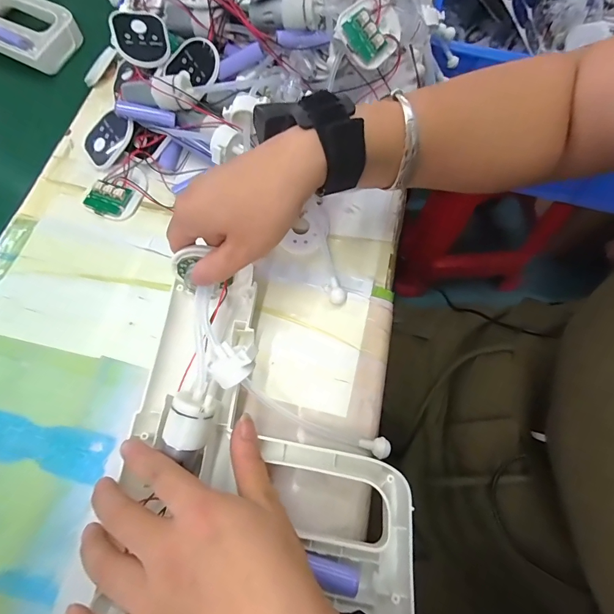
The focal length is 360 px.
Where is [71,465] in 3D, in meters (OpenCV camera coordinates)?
(-0.166, 0.112, 0.257)

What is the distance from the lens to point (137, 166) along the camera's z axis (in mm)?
341

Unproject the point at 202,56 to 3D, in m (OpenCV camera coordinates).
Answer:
(-0.098, -0.234, 0.336)

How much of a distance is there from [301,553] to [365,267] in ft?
0.692

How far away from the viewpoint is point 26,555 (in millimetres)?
237

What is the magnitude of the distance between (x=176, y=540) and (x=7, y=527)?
0.148 m

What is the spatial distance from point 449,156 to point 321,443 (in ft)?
0.715

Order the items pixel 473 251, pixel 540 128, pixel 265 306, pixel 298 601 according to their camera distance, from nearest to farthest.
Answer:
pixel 298 601, pixel 540 128, pixel 265 306, pixel 473 251

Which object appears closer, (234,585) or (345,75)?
(234,585)

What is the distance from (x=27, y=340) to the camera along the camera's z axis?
0.931 ft

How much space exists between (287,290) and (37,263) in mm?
213

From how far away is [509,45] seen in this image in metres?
0.570

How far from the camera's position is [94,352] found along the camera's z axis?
285 millimetres

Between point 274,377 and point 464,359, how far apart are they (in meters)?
0.206

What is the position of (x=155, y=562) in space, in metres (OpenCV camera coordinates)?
(-0.075, 0.126, 0.181)

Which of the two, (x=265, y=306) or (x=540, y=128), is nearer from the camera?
(x=540, y=128)

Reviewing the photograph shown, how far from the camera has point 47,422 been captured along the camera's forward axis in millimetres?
267

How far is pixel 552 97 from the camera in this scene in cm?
22.8

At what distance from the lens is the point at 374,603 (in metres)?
0.215

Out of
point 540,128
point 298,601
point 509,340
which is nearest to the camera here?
point 298,601

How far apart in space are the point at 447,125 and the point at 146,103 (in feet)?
0.852

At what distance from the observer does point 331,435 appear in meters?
0.263

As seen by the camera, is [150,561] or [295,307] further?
[295,307]
